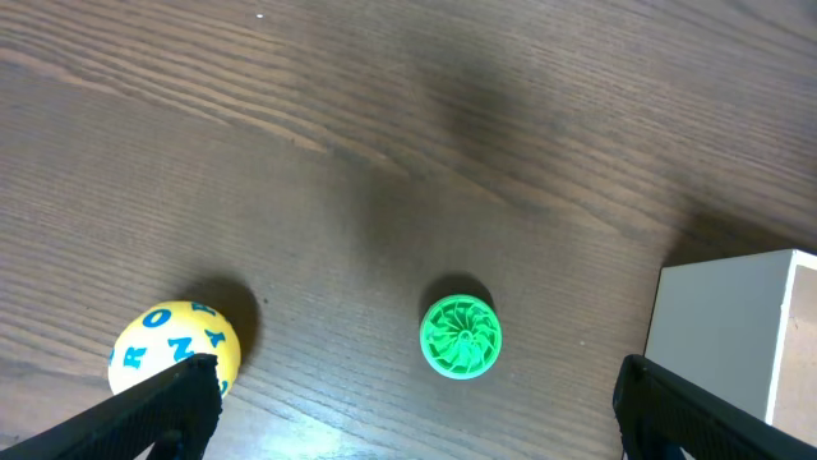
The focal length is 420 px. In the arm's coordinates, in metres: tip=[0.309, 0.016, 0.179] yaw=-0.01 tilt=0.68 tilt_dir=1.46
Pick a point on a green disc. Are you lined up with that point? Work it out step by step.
Green disc: at (461, 331)
Where the gripper would land if lowered vertically: (386, 340)
Error right in the picture ~ 0.046 m
Error up in the picture ~ 0.007 m
Picture right, in the arm's axes = (cos(yaw), sin(yaw)) = (cos(-0.01), sin(-0.01)) = (1.000, -0.010)
Picture up, in the arm's axes = (-sin(yaw), cos(yaw)) = (0.010, 1.000)
Move = error right * picture right + error up * picture up = 0.046 * (1.000, -0.010) + 0.007 * (0.010, 1.000) = (0.046, 0.007) m
New position = tip + move = (0.309, 0.016) + (0.046, 0.007) = (0.355, 0.023) m
Distance to move = sqrt(0.046**2 + 0.007**2) = 0.047 m
Lined up (within 0.02 m)? 0.047 >= 0.02, so no
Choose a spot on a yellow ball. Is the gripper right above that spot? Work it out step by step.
Yellow ball: at (180, 330)
Where the gripper would land if lowered vertically: (386, 340)
Error right in the picture ~ -0.111 m
Error up in the picture ~ 0.007 m
Picture right, in the arm's axes = (cos(yaw), sin(yaw)) = (cos(-0.01), sin(-0.01)) = (1.000, -0.010)
Picture up, in the arm's axes = (-sin(yaw), cos(yaw)) = (0.010, 1.000)
Move = error right * picture right + error up * picture up = -0.111 * (1.000, -0.010) + 0.007 * (0.010, 1.000) = (-0.111, 0.008) m
New position = tip + move = (0.309, 0.016) + (-0.111, 0.008) = (0.198, 0.024) m
Distance to move = sqrt((-0.111)**2 + 0.008**2) = 0.111 m
Lined up (within 0.02 m)? 0.111 >= 0.02, so no
